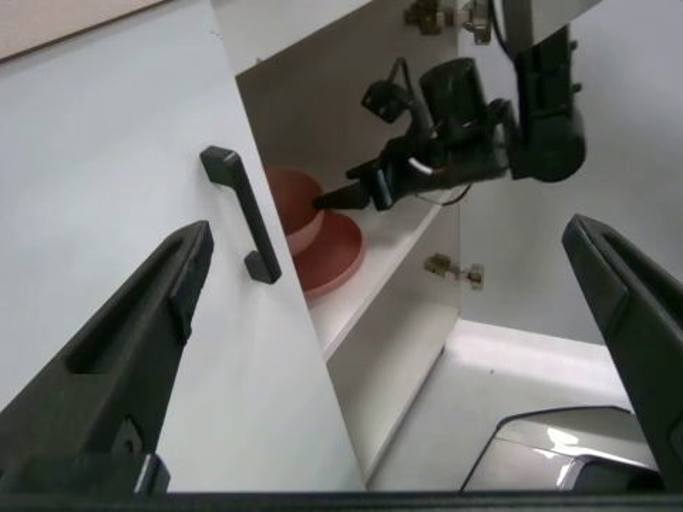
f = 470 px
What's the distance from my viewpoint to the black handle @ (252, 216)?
Approximately 304 mm
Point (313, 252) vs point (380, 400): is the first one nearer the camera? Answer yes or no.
Yes
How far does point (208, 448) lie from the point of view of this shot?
Approximately 336 mm
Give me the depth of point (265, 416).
Approximately 388 mm
